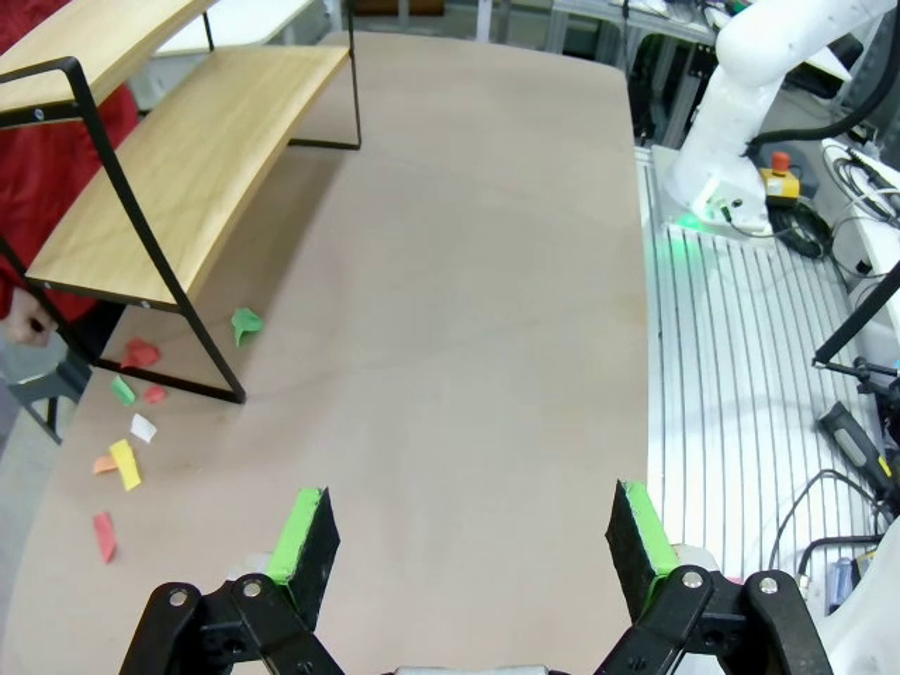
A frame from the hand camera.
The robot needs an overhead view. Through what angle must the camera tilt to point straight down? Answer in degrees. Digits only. 33
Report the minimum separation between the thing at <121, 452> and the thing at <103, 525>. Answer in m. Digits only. 0.034
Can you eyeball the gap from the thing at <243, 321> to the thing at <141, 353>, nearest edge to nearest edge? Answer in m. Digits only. 0.091
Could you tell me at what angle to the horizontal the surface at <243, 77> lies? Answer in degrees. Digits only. 0
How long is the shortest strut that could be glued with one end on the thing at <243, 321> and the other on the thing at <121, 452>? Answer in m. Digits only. 0.157
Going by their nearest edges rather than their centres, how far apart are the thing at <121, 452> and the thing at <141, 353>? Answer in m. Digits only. 0.089
